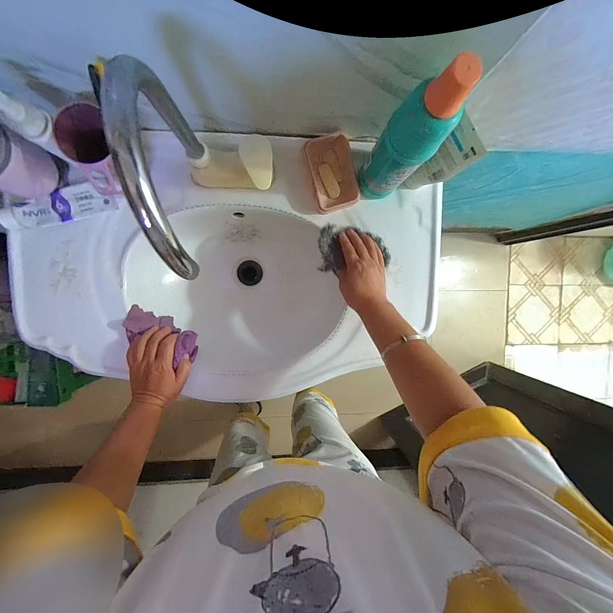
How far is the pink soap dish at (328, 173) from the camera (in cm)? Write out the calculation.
Edge pixels: (322, 136), (342, 209)
Actual span: about 13.2 cm
Apparent span = sqrt((342 - 322)^2 + (209 - 136)^2) = 76 px
Focal length: about 260 px
Distance from the camera = focal length * actual span / apparent span = 260 * 13.2 / 76 = 45.2 cm
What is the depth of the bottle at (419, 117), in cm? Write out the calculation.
Edge pixels: (476, 55), (363, 198)
Actual span: about 24.6 cm
Apparent span = sqrt((476 - 363)^2 + (198 - 55)^2) = 182 px
Distance from the camera = focal length * actual span / apparent span = 260 * 24.6 / 182 = 35.1 cm
